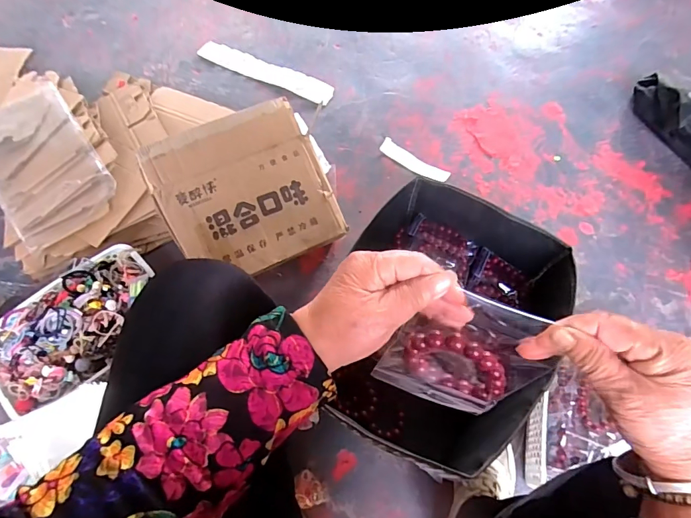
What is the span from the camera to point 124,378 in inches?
13.03

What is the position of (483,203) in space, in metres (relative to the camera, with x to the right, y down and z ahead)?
(0.235, -0.095, 0.723)

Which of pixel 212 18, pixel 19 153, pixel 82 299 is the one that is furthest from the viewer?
pixel 212 18

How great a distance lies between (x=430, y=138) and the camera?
3.334ft

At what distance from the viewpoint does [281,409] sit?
0.871ft

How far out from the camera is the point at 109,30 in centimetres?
114.8

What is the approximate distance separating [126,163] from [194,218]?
0.851ft

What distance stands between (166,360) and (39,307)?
50.7 cm

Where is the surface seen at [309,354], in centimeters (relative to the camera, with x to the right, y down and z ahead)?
(-2.4, 6.2, 26.7)

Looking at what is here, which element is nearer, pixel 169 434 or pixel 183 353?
pixel 169 434

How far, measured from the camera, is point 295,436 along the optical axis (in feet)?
2.300

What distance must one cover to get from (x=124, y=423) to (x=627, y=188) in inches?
42.82

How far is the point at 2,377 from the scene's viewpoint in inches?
25.57

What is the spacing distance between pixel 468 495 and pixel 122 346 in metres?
0.554

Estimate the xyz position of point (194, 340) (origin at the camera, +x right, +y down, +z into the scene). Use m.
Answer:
(-0.129, 0.069, 0.346)

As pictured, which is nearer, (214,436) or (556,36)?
(214,436)

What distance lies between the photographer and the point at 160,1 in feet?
3.961

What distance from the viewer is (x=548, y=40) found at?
119.7 centimetres

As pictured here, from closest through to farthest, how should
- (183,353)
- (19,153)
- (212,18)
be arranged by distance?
(183,353) → (19,153) → (212,18)

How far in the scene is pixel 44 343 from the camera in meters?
0.644

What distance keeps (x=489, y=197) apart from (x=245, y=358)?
0.813 metres

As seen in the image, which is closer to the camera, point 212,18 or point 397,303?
point 397,303

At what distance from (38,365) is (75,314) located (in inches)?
3.71
